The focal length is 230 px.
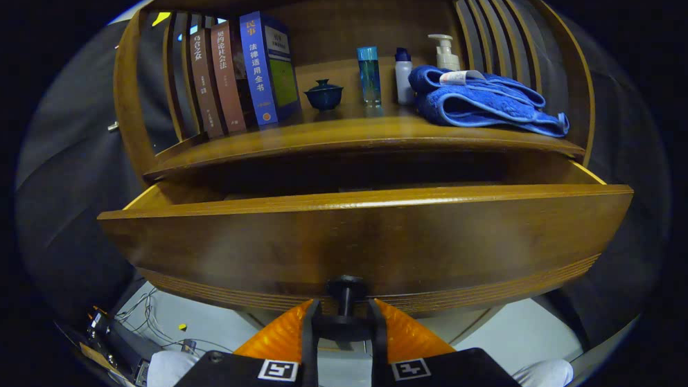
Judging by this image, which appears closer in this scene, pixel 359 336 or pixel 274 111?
pixel 359 336

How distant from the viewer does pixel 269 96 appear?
0.354 metres

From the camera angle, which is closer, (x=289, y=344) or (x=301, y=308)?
(x=289, y=344)

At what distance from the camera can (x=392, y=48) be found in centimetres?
44.6

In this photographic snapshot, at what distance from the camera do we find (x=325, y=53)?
47.0cm

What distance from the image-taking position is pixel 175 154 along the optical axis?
275mm

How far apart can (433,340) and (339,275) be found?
69 mm

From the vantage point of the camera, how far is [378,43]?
0.443m

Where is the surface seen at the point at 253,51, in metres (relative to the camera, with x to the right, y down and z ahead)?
(-0.160, -0.296, 0.304)

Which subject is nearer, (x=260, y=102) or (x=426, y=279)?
(x=426, y=279)

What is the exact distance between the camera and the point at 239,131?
1.127 ft

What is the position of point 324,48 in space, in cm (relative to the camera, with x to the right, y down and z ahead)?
(-4.9, -42.3, 46.2)

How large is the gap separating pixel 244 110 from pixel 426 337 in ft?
1.423

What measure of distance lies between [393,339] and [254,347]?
5.9 cm

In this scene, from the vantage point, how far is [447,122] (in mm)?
227

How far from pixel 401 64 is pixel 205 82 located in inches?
15.53

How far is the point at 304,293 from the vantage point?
0.444ft
